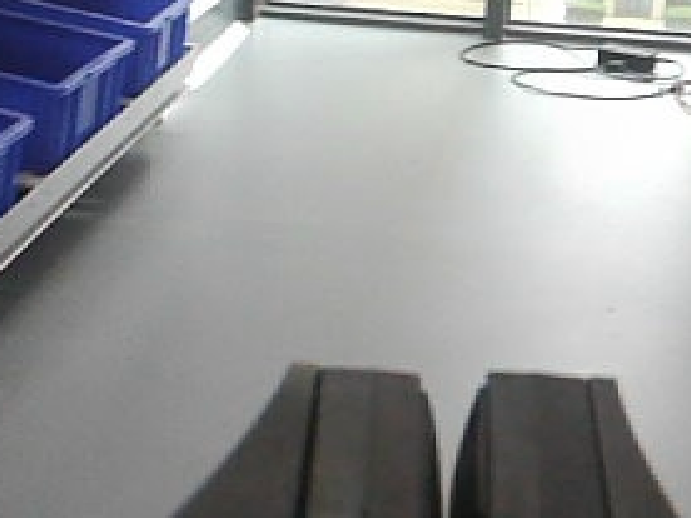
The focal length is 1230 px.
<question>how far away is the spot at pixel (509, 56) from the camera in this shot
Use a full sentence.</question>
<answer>The spot at pixel (509, 56) has a depth from the camera of 3.59m.</answer>
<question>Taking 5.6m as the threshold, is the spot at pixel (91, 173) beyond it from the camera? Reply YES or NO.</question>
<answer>NO</answer>
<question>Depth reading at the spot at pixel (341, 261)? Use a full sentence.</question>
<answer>Looking through the camera, the spot at pixel (341, 261) is about 2.28m away.</answer>
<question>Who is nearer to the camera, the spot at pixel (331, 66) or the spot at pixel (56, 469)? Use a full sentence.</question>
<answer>Between the spot at pixel (56, 469) and the spot at pixel (331, 66), the nearer to the camera turns out to be the spot at pixel (56, 469).</answer>
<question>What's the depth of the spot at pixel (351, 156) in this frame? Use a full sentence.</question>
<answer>In camera coordinates, the spot at pixel (351, 156) has a depth of 2.80m.</answer>
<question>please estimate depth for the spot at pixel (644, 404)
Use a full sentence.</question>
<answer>The distance from the camera to the spot at pixel (644, 404) comes out to 1.84m.</answer>
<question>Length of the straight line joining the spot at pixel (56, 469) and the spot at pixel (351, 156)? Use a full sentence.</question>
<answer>Taking depth into account, the spot at pixel (56, 469) and the spot at pixel (351, 156) are 1.29m apart.</answer>
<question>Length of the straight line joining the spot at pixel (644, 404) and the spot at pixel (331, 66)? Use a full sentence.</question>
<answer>The straight-line distance between the spot at pixel (644, 404) and the spot at pixel (331, 66) is 1.88m.</answer>
